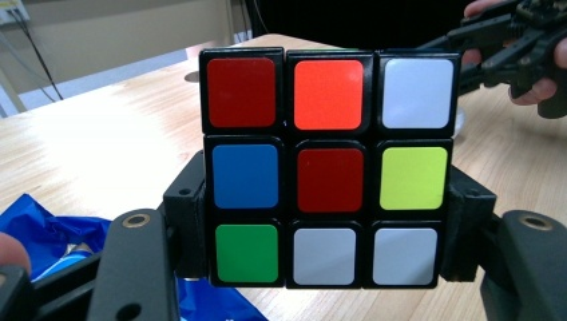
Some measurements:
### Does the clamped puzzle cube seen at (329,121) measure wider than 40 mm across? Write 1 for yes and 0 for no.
1

